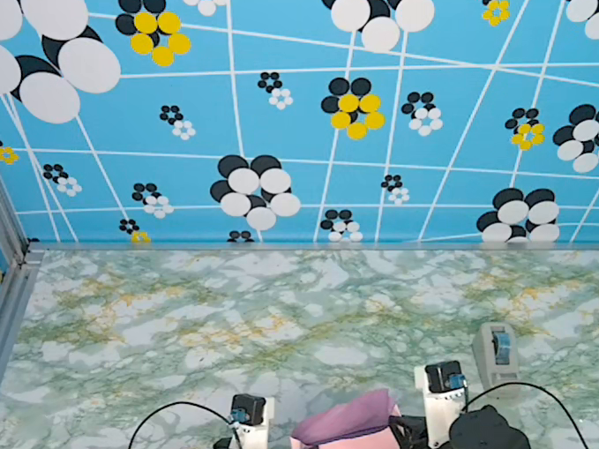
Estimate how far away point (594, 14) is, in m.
0.928
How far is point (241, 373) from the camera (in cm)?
105.5
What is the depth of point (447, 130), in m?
1.088
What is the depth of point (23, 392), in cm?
103.6
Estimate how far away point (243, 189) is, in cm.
117.5
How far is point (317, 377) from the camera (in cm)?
105.3
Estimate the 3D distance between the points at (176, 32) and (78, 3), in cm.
14.0
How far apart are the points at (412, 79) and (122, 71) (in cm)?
44.9
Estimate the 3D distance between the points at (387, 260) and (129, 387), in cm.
52.3
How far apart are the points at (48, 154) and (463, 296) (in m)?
0.765
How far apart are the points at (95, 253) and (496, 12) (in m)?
0.788
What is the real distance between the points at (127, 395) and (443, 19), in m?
0.741
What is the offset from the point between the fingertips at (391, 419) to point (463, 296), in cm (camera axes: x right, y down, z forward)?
18.4, -15.8, 34.7
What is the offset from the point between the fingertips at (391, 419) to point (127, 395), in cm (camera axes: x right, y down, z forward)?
-38.4, 0.1, 21.9
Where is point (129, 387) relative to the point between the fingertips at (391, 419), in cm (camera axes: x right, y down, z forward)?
-38.3, -1.1, 22.7
